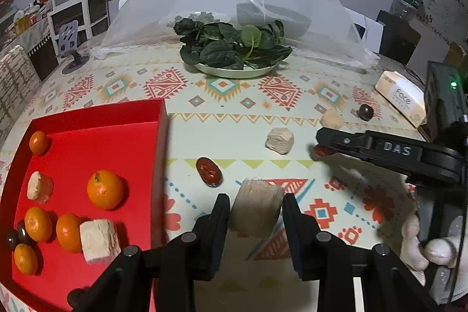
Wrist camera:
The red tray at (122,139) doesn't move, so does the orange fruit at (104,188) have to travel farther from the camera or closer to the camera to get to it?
Farther.
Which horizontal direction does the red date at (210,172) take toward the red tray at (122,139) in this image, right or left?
Left.
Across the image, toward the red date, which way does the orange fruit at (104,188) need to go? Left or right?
Right.
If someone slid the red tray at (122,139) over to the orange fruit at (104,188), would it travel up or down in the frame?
Down.
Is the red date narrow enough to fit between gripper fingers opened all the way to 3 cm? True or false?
True.
